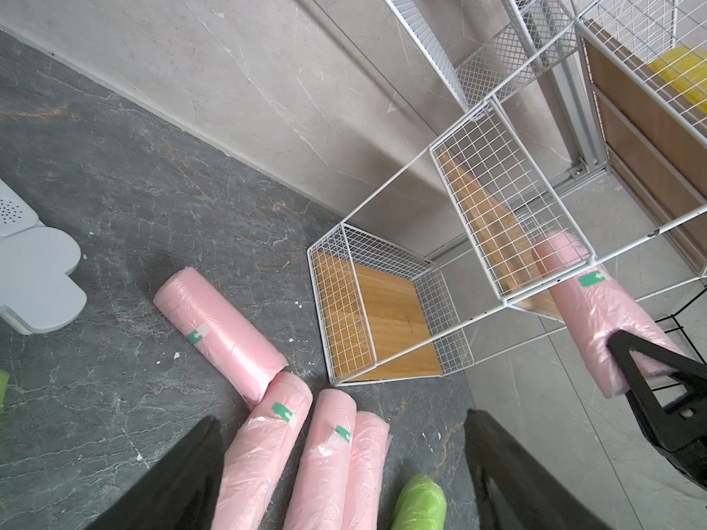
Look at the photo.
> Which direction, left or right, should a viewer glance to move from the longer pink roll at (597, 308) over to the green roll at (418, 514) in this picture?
Left
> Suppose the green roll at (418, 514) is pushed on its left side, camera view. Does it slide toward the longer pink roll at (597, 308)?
Yes
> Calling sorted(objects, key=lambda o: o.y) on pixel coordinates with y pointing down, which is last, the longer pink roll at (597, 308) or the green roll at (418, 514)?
The green roll
